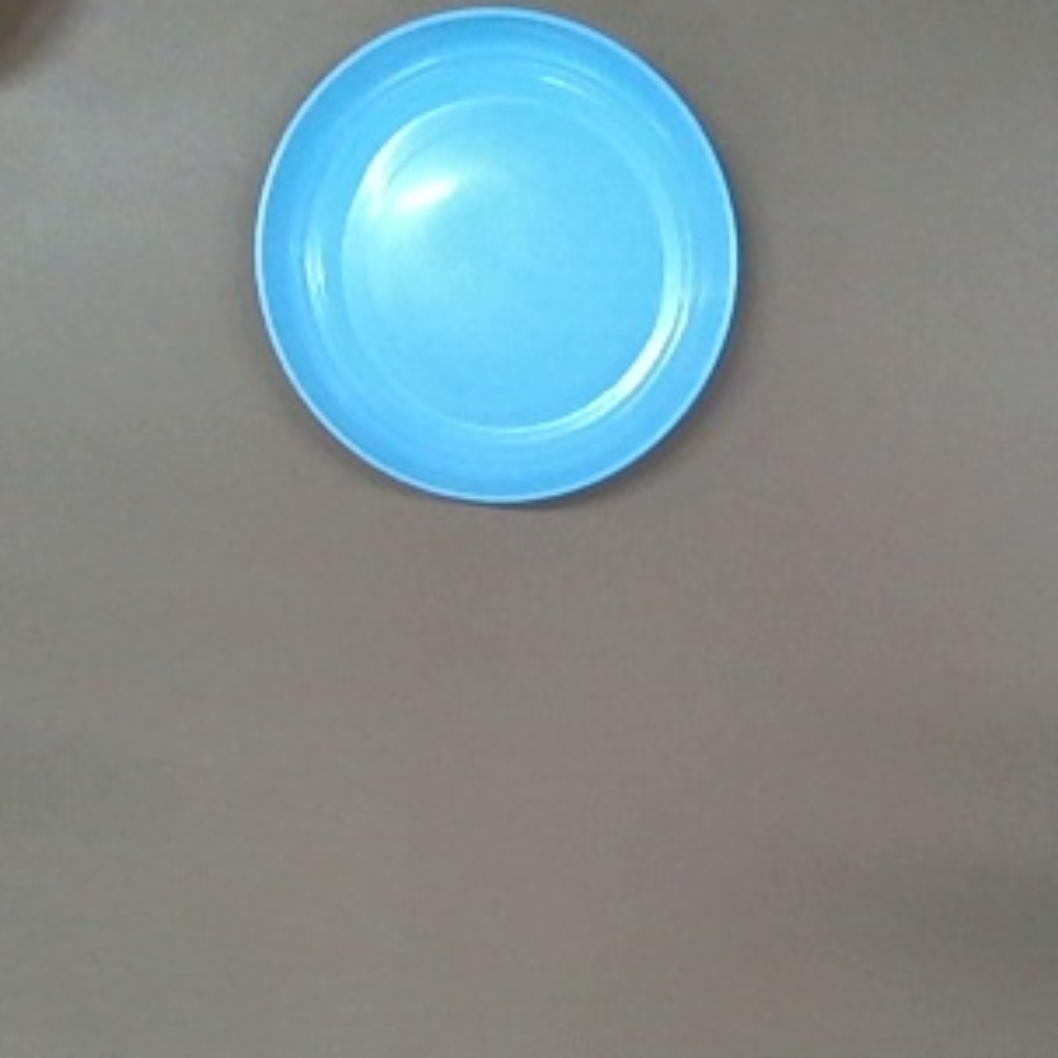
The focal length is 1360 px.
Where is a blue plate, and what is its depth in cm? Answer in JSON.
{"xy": [497, 253], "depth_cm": 57.0}
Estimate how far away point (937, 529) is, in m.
0.597
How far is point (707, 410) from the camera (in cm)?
58.9
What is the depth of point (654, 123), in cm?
55.6
